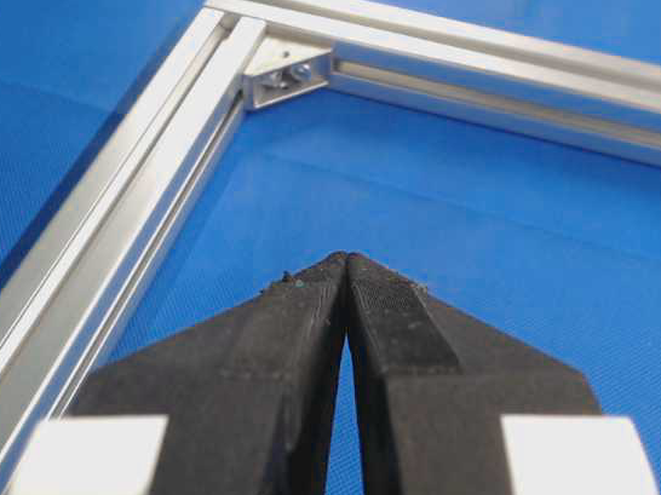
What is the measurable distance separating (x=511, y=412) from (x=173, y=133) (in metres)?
0.235

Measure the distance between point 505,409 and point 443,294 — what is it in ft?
0.670

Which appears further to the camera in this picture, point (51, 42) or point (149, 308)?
point (51, 42)

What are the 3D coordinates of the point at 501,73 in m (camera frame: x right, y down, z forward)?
(0.069, -0.070, 0.310)

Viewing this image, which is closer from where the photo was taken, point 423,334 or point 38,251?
point 423,334

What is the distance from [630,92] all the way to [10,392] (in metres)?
0.251

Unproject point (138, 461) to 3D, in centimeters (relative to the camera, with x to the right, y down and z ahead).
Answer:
(-1.6, 1.8, 6.5)

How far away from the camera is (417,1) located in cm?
38.0

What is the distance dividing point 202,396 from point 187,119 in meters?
0.230

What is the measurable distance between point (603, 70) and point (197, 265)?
0.182m

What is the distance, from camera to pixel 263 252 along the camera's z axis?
0.281 metres

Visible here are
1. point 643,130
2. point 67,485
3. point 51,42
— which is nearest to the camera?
point 67,485

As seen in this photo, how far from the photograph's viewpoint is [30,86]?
330 millimetres

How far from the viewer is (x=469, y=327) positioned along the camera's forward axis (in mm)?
95

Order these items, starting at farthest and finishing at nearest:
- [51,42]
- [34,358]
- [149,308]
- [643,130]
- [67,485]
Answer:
[51,42], [643,130], [149,308], [34,358], [67,485]

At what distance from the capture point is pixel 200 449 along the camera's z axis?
2.60 inches

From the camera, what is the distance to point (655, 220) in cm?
30.1

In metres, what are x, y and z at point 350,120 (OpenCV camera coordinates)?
(0.008, -0.054, 0.326)

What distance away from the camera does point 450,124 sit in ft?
1.075

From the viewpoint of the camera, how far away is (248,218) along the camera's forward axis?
29.0 centimetres

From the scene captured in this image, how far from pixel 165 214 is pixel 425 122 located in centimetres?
11.9

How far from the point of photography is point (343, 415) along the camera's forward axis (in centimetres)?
23.9

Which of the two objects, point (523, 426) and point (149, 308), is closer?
point (523, 426)
